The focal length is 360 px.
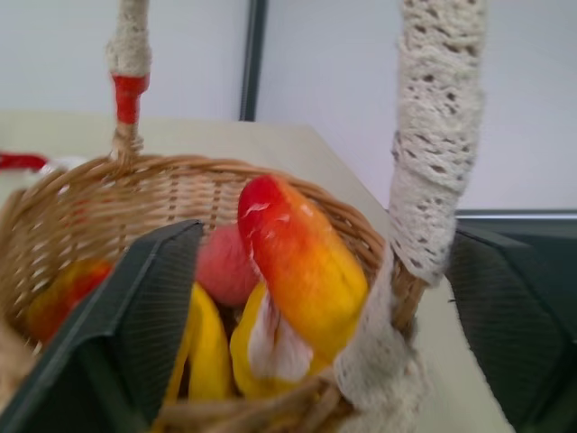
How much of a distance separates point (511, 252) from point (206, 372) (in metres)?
0.164

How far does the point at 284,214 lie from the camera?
0.186 m

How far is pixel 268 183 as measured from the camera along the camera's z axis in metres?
0.203

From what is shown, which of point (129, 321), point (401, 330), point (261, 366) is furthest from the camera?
point (261, 366)

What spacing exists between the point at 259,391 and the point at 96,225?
154 millimetres

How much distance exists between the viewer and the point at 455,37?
6.4 centimetres

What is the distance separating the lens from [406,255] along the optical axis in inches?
3.15

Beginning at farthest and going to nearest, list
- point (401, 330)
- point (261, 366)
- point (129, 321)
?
point (261, 366)
point (401, 330)
point (129, 321)

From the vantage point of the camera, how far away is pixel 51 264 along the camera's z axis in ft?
0.714

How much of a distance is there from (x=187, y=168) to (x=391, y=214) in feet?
0.670

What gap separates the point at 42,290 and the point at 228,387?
0.408ft

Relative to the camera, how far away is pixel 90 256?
24.1 cm

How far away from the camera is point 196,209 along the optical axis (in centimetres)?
27.3

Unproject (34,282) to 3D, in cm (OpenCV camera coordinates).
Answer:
(-14.5, 3.9, 20.6)

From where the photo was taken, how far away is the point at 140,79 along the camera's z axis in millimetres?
200

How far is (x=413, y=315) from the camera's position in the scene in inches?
3.36

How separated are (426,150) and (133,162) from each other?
8.19 inches

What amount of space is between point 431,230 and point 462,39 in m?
0.037

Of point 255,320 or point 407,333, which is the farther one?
point 255,320

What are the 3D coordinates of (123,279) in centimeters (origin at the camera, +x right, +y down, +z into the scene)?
(-2.9, 1.1, 6.5)

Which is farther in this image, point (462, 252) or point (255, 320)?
point (255, 320)

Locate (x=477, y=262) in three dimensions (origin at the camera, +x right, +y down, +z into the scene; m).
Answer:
(0.041, 0.010, 0.076)
